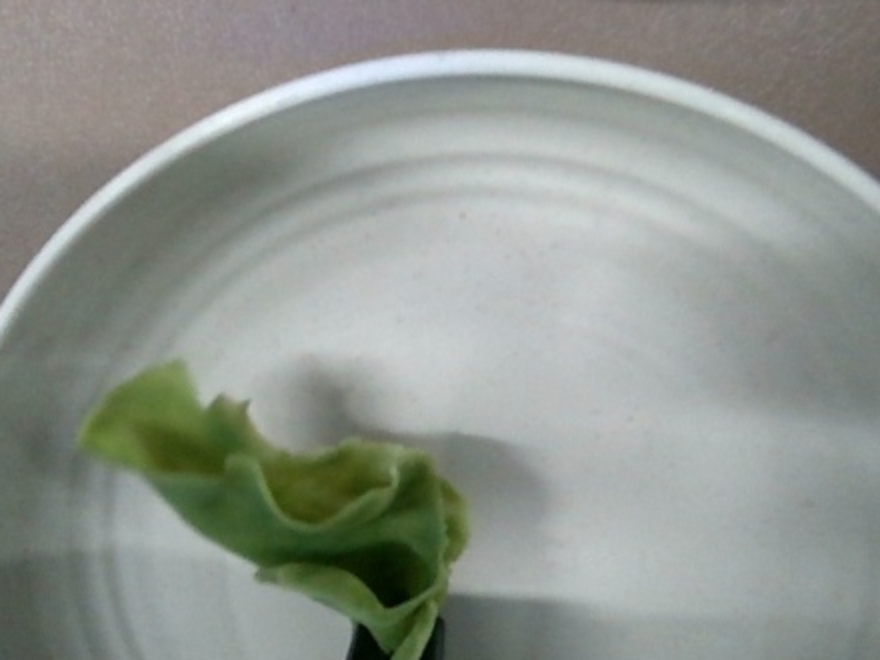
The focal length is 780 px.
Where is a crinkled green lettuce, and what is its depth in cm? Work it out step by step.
Position in the image: (355, 525)
Opposite edges: (154, 366), (439, 606)
Size in the image = sqrt((439 - 154)^2 + (606 - 366)^2) = 373 px
True size ≈ 6.0 cm
Distance = focal length * true size / size in the image = 780 * 6.0 / 373 = 12.5 cm
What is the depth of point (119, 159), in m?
0.141
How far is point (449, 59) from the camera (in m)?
0.124
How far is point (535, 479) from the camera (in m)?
0.147
